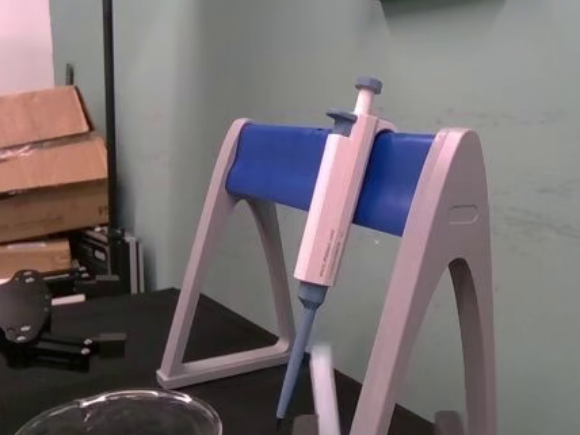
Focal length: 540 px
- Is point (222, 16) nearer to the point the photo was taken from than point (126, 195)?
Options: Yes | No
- Yes
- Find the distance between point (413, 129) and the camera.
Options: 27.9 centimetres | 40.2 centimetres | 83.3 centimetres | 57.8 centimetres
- 83.3 centimetres
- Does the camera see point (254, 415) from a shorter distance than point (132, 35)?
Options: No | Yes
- Yes
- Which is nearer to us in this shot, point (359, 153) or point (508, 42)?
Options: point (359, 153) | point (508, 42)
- point (359, 153)
